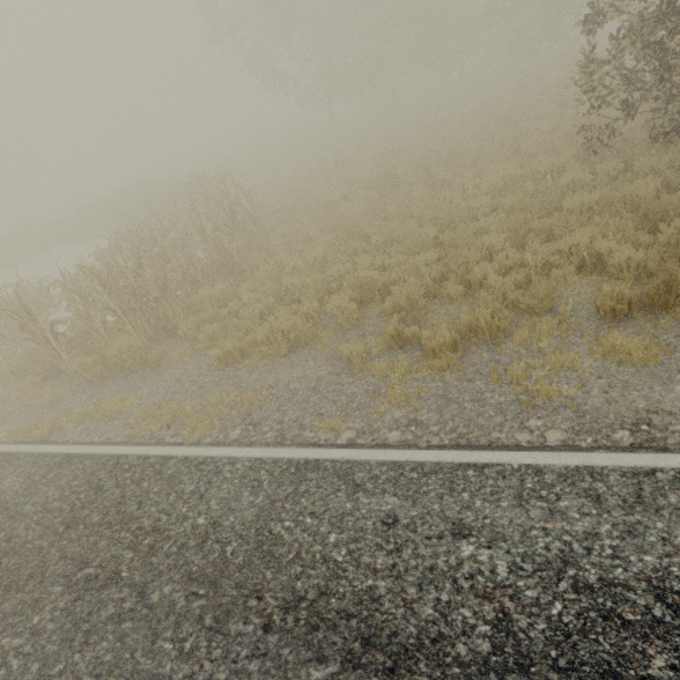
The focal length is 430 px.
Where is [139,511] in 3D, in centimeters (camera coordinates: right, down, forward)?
(-229, 200, 504)

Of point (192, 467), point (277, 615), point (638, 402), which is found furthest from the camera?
point (192, 467)

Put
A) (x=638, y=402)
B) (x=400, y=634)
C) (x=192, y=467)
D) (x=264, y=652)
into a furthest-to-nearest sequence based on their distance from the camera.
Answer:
(x=192, y=467) > (x=638, y=402) > (x=264, y=652) > (x=400, y=634)

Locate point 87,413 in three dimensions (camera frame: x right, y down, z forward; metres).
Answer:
(-4.42, 1.32, 7.90)

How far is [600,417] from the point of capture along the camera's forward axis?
4.25 meters

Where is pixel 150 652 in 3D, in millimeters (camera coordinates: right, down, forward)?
(-1538, 2562, 3485)

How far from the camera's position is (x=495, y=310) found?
236 inches

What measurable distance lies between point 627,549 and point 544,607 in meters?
0.78

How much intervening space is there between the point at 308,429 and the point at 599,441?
131 inches

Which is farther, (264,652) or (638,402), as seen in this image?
(638,402)

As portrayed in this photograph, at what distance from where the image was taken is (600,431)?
408 centimetres

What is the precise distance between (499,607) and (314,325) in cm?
579

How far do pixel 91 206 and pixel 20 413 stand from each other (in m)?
22.8

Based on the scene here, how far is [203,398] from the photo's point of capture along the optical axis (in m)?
7.17

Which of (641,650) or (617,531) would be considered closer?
(641,650)

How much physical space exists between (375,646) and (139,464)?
4181mm

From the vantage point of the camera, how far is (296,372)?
6.91m

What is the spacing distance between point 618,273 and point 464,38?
29.4 meters

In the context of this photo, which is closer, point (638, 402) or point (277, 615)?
point (277, 615)

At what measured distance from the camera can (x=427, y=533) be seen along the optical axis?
3.59 meters

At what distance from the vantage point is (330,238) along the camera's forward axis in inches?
445

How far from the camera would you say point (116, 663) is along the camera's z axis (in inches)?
138
